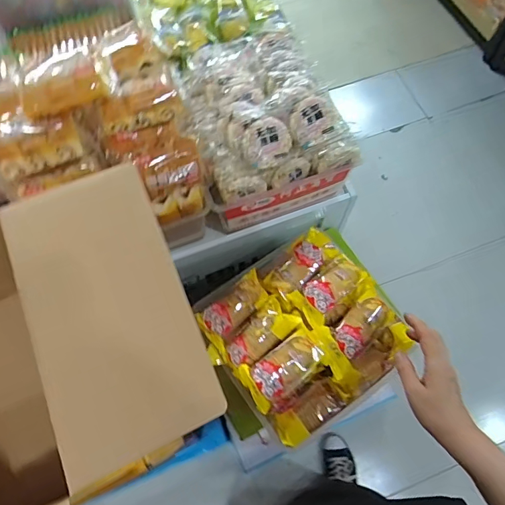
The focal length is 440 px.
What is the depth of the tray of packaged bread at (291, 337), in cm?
72.9
